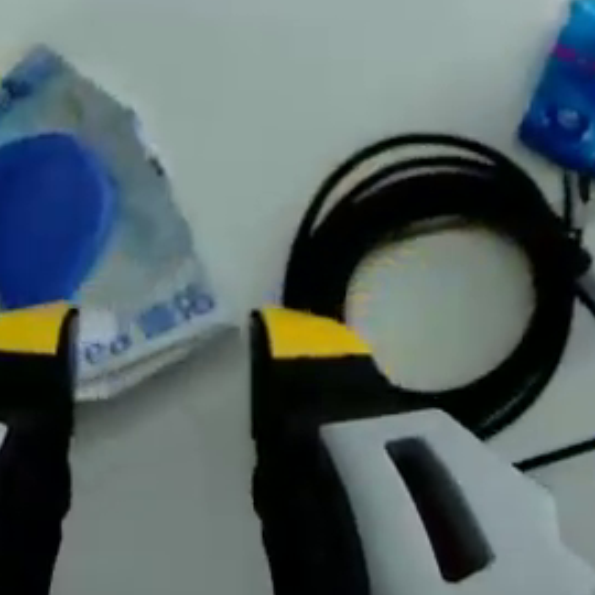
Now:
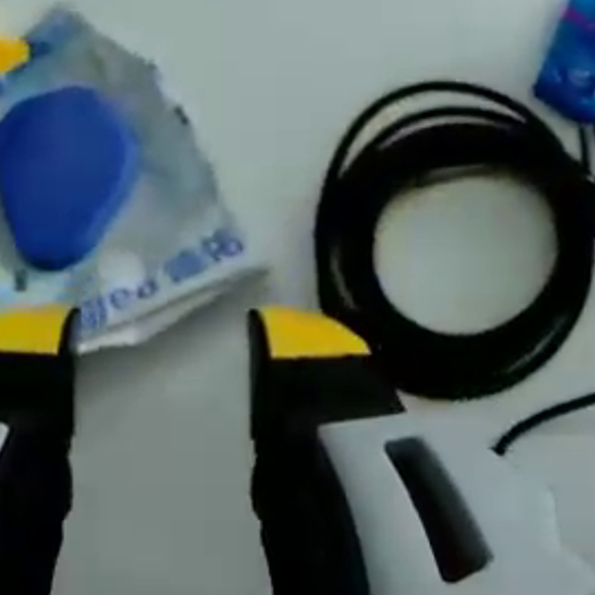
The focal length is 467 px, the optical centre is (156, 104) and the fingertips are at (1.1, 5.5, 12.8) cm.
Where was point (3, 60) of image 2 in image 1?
out of view
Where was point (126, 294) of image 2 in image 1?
[99, 348]
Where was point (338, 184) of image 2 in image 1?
[309, 240]
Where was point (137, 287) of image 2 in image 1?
[110, 342]
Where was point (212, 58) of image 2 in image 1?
[191, 103]
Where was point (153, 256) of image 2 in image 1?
[126, 310]
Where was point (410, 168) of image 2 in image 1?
[388, 221]
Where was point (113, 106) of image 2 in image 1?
[91, 152]
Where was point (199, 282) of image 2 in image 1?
[170, 338]
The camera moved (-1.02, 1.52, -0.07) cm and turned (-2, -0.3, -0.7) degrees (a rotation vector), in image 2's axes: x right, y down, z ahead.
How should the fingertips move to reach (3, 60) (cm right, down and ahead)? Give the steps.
Match in image 1: out of view, so can't triangulate
Depth by eye ≈ 23.4 cm
Right of the camera ≈ -8.0 cm
Down from the camera ≈ -2.3 cm
Offset = (right, down, depth) − fingertips = (-8.0, -2.3, 23.4) − (1.1, 5.5, 12.8) = (-9.1, -7.8, 10.6) cm
Would the fingertips close on that exact spot? no
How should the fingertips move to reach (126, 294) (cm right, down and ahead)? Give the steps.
Match in image 1: (99, 348)
Lens distortion: too large to triangulate
Depth by eye ≈ 15.3 cm
Right of the camera ≈ -1.0 cm
Down from the camera ≈ 6.6 cm
Offset = (right, down, depth) − fingertips = (-1.0, 6.6, 15.3) − (1.1, 5.5, 12.8) = (-2.1, 1.1, 2.5) cm
Would the fingertips close on that exact spot? no
